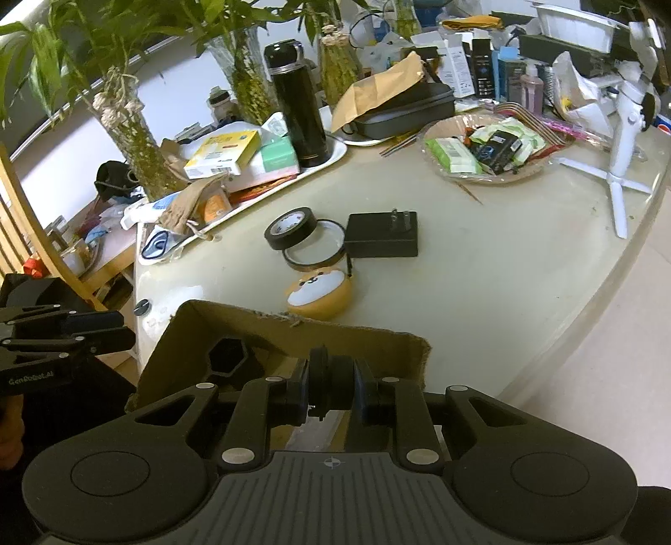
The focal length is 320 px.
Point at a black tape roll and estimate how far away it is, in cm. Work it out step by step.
Location: (294, 226)
Endpoints: (268, 242), (313, 214)
Apparent size = √((313 - 268)² + (242 - 214)²) = 53 px
True size ≈ 6.9 cm
Distance = focal length · true size / apparent size = 320 · 6.9 / 53 = 41.7 cm
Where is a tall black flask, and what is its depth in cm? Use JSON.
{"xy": [289, 72], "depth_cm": 41.4}
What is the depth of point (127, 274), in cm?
79.9
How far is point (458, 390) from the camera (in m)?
0.08
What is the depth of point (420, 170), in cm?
47.2
